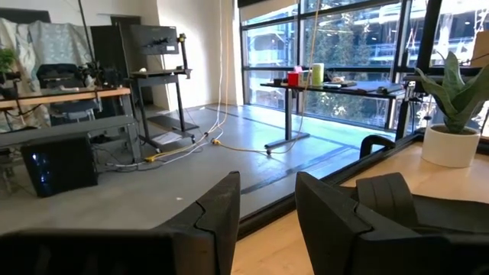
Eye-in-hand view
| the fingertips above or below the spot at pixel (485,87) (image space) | below |
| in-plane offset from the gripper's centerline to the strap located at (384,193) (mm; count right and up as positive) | (187, -137) |
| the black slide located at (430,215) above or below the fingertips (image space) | below |
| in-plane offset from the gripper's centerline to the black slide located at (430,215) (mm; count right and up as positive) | (250, -163) |
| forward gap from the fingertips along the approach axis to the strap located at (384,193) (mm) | 211 |
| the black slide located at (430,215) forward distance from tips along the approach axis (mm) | 196 |
